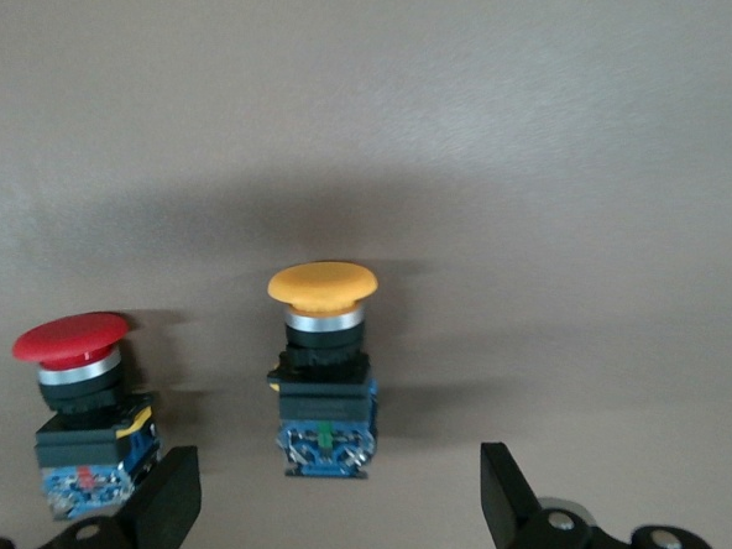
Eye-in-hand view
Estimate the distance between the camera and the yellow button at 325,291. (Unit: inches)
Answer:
6.6 inches
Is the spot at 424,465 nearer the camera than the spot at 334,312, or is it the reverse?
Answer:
The spot at 334,312
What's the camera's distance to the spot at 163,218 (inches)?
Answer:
7.6 inches
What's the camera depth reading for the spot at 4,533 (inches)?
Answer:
9.1 inches
